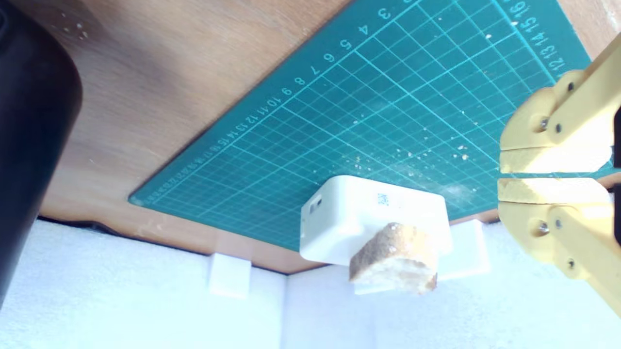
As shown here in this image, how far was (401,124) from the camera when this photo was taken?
29.6 centimetres

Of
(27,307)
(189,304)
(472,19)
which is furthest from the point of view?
(189,304)

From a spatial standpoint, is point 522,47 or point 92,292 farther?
point 92,292

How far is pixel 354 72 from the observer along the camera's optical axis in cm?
25.0

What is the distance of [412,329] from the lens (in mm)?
499

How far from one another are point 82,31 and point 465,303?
483 mm

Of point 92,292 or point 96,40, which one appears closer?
point 96,40

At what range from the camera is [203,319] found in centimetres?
59.1

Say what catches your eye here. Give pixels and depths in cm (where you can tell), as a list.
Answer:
- bread [395, 259]
- block [359, 214]: 35.8 cm

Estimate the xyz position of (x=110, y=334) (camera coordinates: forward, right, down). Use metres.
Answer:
(0.500, -0.261, 0.210)

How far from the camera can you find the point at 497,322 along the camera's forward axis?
1.392 feet

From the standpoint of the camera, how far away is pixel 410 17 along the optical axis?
0.691 feet

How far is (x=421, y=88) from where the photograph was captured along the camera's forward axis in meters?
0.260

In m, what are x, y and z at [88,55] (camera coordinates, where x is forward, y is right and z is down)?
(0.253, -0.147, -0.088)

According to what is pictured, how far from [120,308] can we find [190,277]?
0.112 m

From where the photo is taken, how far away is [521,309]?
1.344 feet

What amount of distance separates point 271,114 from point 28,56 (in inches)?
6.29

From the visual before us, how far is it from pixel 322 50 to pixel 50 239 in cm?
46.2
